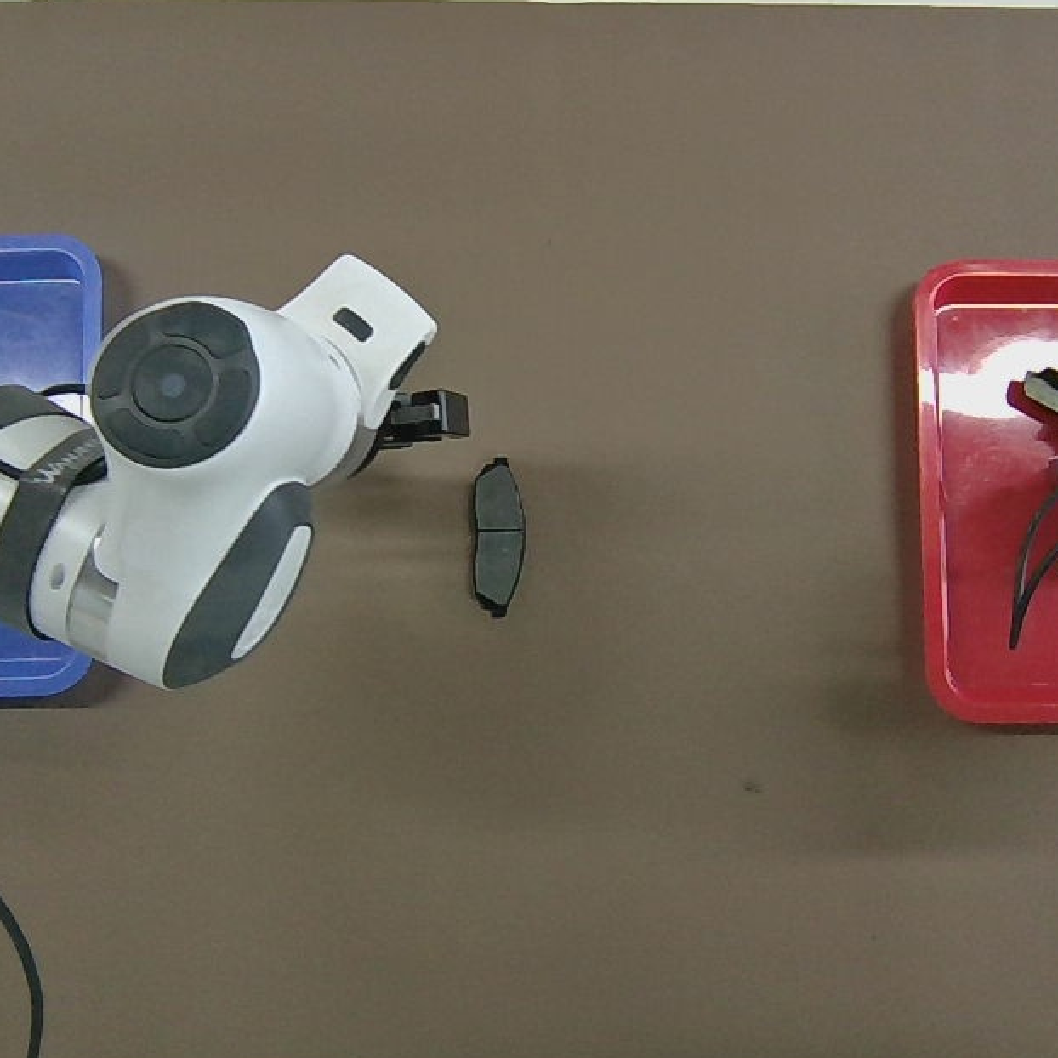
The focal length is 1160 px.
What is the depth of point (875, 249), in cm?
88.0
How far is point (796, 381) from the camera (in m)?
0.870
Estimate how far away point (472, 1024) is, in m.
0.814
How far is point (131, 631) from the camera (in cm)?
50.3
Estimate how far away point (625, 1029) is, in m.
0.813
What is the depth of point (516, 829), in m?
0.831
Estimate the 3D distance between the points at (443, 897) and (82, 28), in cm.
70.4
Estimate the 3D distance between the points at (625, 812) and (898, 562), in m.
0.269
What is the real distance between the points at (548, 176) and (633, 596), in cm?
32.5
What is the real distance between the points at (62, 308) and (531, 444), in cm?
36.6
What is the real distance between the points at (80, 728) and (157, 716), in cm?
5.5
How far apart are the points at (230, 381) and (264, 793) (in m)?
0.459
